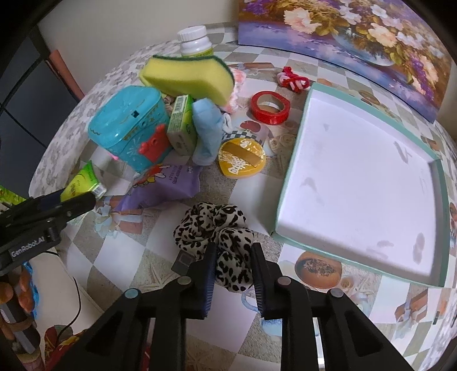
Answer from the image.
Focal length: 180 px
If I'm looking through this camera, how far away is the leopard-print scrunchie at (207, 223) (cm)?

14.2 cm

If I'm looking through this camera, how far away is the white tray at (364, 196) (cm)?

16.1 cm

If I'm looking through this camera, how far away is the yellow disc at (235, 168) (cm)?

17.4 cm

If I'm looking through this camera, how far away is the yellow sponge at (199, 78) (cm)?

13.0 cm

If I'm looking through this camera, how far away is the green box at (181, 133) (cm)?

16.6 cm

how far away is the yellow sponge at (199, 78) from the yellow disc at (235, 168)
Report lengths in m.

0.097 m

